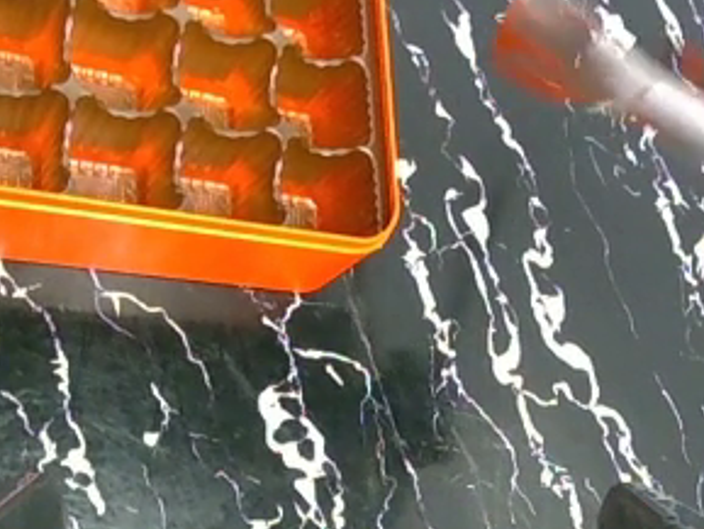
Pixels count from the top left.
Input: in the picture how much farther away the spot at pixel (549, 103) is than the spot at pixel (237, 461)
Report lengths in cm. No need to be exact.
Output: 16 centimetres
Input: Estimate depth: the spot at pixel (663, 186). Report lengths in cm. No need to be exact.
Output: 58 centimetres
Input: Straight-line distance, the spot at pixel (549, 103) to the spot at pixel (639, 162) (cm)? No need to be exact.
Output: 7 centimetres
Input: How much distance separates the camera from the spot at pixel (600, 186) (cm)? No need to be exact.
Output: 55 centimetres
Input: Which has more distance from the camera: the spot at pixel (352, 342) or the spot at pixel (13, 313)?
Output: the spot at pixel (352, 342)
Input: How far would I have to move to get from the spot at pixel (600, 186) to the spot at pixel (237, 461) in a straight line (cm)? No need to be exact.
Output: 28 centimetres
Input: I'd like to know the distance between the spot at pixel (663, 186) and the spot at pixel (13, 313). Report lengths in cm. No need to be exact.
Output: 39 centimetres
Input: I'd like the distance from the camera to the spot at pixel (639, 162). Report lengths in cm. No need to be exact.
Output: 58 centimetres
